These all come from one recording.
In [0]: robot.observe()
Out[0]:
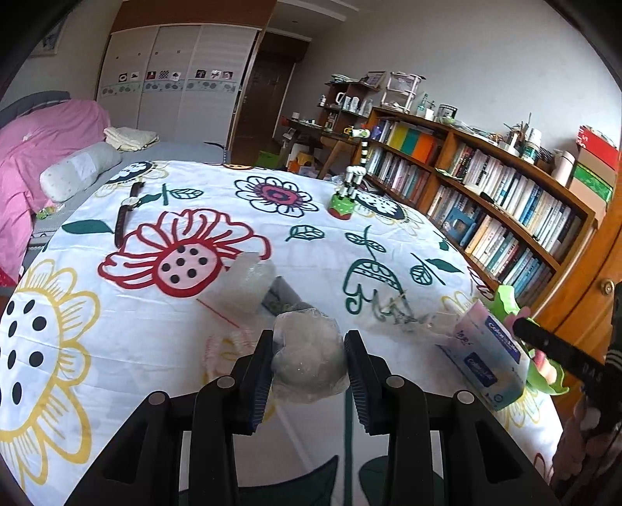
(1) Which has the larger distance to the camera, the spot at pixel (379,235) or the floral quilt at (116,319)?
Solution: I'd go with the spot at pixel (379,235).
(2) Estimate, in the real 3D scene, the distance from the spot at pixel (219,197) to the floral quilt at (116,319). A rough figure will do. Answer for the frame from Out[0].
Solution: Just about 25 cm.
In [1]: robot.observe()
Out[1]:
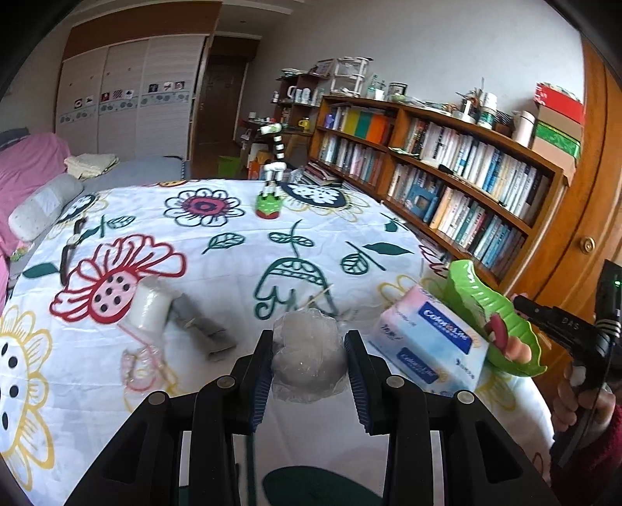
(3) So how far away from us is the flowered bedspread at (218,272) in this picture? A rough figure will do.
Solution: Its depth is about 27 cm.
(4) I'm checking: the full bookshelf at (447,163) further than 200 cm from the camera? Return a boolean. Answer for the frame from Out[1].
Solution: False
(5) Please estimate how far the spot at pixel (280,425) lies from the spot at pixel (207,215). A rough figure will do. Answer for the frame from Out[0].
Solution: That's roughly 27 cm.
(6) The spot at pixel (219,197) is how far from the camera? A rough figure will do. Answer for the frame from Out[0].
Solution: Its depth is about 34 cm.
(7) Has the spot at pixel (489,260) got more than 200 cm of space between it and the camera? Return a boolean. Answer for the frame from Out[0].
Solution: False
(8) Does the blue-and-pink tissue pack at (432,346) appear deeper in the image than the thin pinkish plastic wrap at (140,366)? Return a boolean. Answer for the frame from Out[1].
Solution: True
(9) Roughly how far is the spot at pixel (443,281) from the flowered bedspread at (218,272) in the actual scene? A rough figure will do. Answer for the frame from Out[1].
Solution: They're about 36 cm apart.
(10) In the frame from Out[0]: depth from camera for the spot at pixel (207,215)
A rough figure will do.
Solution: The camera is 30 cm from the spot at pixel (207,215).
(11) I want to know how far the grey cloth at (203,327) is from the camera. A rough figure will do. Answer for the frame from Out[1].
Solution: 19 cm.
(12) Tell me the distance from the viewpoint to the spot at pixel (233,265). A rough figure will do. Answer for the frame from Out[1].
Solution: 29 cm or so.
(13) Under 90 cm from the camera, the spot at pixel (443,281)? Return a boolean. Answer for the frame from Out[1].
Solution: True
